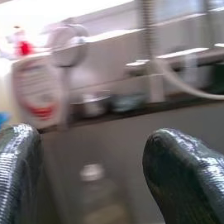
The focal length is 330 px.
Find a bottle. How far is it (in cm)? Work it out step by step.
Pixel: (103, 212)
Opposite edges: (81, 214), (127, 210)
Size in pixels = sqrt((127 - 81)^2 + (214 - 210)^2) = 46 px
True size ≈ 7.8 cm
Distance from the camera = focal length * true size / size in pixels = 330 * 7.8 / 46 = 56.0 cm
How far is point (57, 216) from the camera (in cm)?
58.9
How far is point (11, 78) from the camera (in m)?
0.582
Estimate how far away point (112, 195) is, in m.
0.527
